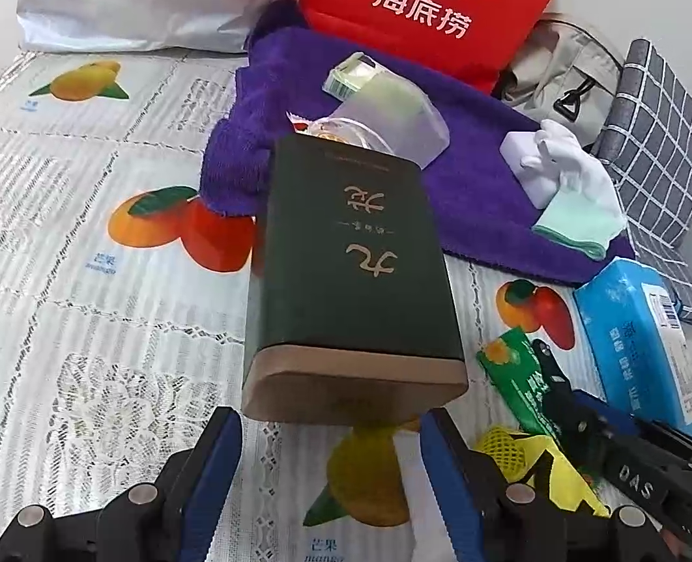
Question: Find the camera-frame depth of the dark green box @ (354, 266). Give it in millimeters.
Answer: 148 mm

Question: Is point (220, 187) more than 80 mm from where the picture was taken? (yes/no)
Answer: Yes

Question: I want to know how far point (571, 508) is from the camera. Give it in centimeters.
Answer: 16.9 cm

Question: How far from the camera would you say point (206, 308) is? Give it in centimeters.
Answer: 18.5 cm

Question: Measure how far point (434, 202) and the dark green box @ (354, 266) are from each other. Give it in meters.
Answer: 0.107 m

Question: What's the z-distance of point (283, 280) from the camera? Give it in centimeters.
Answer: 13.7 cm

